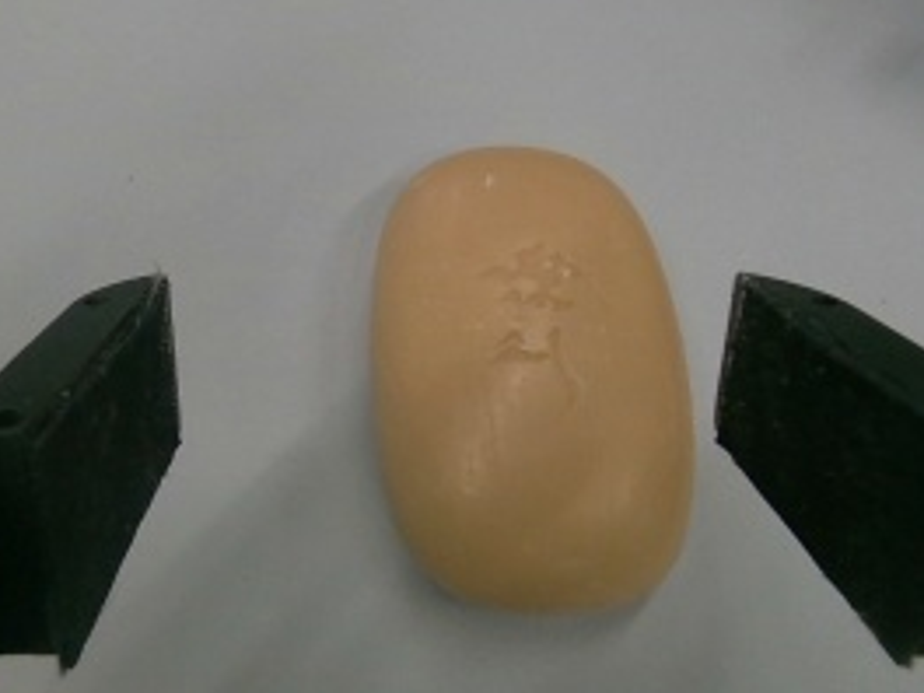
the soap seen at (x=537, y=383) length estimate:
0.086m.
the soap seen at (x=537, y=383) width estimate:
0.055m.
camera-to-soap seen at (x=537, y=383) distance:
0.129m.
